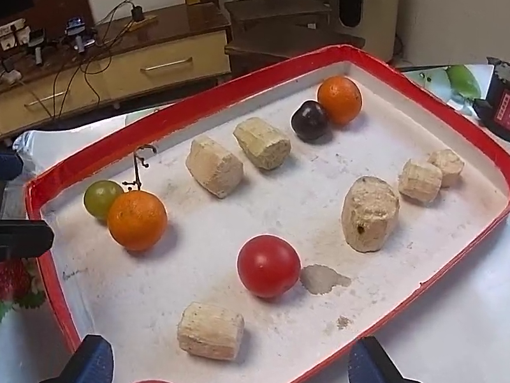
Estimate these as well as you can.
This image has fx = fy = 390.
If the red tomato at column 269, row 263 were nudged slightly to the right from the camera's view, would the red tomato at column 269, row 263 and the orange fruit at column 138, row 220 end up further apart or closer together?
Further apart.
If I tell you to grab whichever is farther left in the image, which do you take, the orange fruit at column 138, row 220 or the dark plum-like fruit at column 312, row 122?
The orange fruit.
If a level laser beam moves downward across the image from its top, which of the red tomato at column 269, row 263 or the dark plum-like fruit at column 312, row 122 does it cross first?
The dark plum-like fruit.
